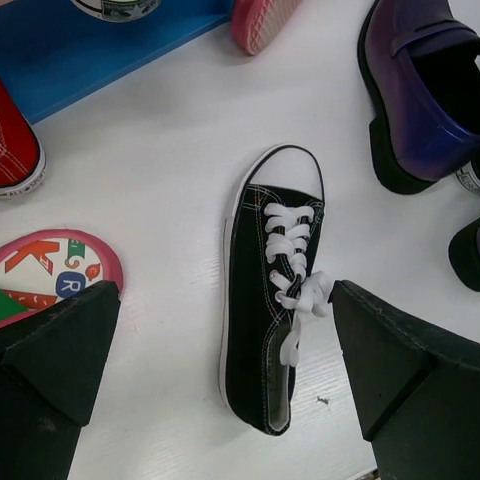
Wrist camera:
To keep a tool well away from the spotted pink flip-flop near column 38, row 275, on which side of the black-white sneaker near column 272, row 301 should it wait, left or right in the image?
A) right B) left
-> A
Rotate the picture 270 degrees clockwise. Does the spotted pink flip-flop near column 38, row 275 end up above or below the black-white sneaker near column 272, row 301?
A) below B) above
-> A
